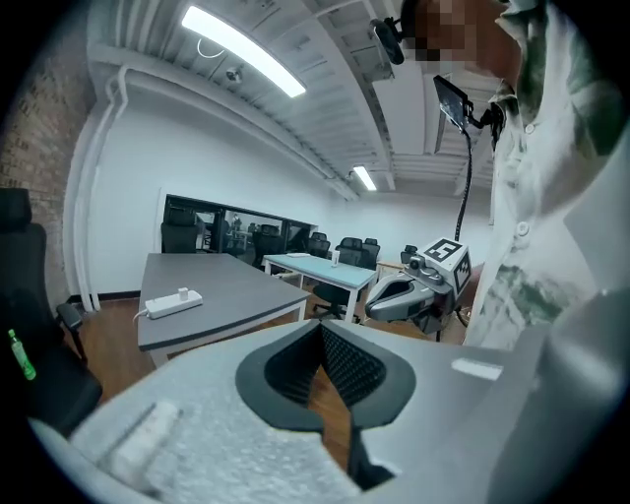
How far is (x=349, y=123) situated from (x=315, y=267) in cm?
214.7

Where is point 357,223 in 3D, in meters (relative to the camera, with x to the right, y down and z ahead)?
(1.150, -0.716, 3.900)

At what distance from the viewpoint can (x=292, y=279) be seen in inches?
116.94

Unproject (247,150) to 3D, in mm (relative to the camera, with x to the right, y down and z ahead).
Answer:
(-1049, -1556, 1928)

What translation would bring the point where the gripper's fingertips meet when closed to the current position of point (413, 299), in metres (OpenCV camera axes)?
(0.133, 0.017, 0.074)

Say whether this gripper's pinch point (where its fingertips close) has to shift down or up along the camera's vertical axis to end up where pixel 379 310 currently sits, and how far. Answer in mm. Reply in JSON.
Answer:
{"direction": "down", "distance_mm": 31}

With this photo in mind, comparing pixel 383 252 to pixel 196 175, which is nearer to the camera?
pixel 196 175

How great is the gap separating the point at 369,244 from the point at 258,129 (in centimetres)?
306.9

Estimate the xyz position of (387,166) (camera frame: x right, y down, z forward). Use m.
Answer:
(1.295, -1.506, 2.315)

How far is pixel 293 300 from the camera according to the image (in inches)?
27.61

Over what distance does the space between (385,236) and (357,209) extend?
1068 millimetres

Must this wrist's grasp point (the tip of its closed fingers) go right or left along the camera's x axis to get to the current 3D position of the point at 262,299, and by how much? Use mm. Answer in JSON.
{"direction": "left", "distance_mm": 253}

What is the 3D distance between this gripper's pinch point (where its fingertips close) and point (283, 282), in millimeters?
860

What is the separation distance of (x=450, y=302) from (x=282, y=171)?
297.3 centimetres

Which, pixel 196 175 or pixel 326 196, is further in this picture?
pixel 326 196

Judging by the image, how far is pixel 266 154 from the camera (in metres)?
2.20

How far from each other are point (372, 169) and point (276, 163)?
6.827ft

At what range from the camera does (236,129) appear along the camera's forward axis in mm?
1678

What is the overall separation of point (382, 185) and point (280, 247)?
3.15m

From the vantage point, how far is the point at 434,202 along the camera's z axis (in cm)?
284.2

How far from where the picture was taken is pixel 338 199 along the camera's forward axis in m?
4.24

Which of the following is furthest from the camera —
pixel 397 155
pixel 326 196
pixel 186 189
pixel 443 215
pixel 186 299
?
pixel 326 196

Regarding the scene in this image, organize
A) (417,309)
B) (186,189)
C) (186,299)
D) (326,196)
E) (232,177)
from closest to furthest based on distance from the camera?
(417,309) → (186,299) → (186,189) → (232,177) → (326,196)

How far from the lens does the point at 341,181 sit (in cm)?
304.8

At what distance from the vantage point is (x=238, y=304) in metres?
0.56

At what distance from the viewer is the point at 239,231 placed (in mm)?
2329

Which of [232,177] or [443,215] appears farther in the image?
[443,215]
